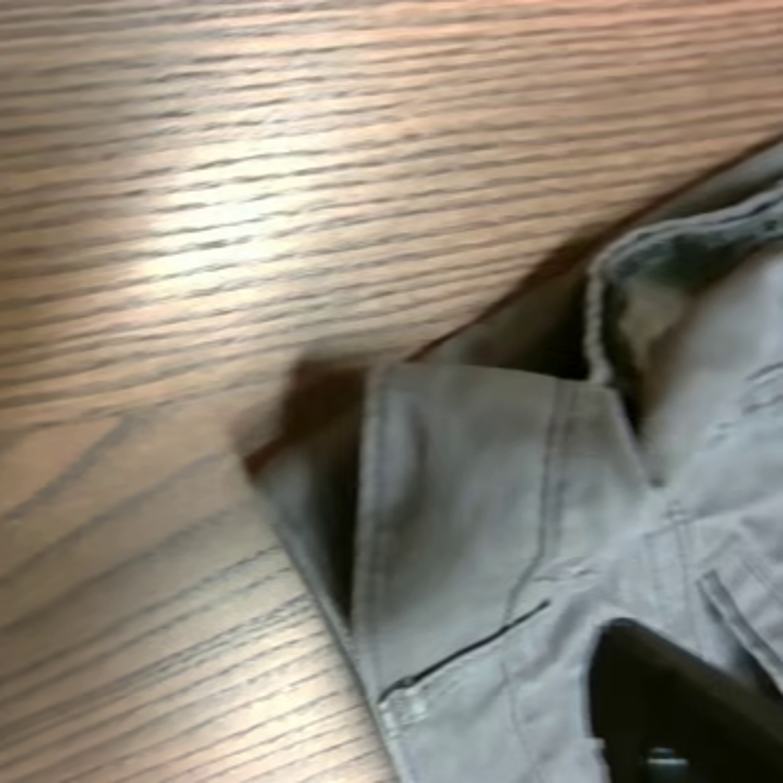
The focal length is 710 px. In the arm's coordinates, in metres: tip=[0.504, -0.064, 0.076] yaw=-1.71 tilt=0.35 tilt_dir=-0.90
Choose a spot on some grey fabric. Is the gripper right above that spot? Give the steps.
Grey fabric: pixel (673, 453)
Spot straight below the gripper: (207, 464)
Gap right in the image ≈ 0.097 m
Gap up in the image ≈ 0.009 m
Image right, in the arm's axes = (cos(yaw), sin(yaw)) = (cos(-1.71), sin(-1.71)) = (-0.139, -0.990)
Image up, in the arm's axes = (-sin(yaw), cos(yaw)) = (0.990, -0.139)
Move = gap right × image right + gap up × image up = 0.097 × (-0.139, -0.990) + 0.009 × (0.990, -0.139) = (-0.005, -0.097) m
Target = tip + move = (0.504, -0.064) + (-0.005, -0.097) = (0.499, -0.161) m
Length of the move = √((-0.005)² + (-0.097)²) = 0.097 m
Lined up (within 0.02 m)? 0.097 ≥ 0.02, so no
